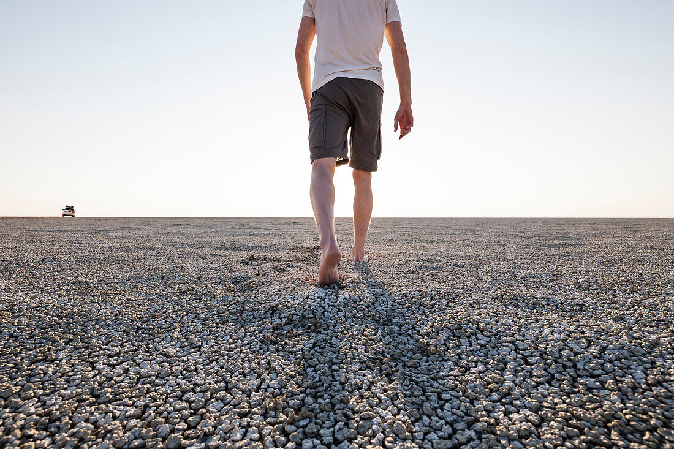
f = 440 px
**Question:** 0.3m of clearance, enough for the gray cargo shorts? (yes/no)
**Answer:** No

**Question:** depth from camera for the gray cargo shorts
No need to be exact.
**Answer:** 2.4m

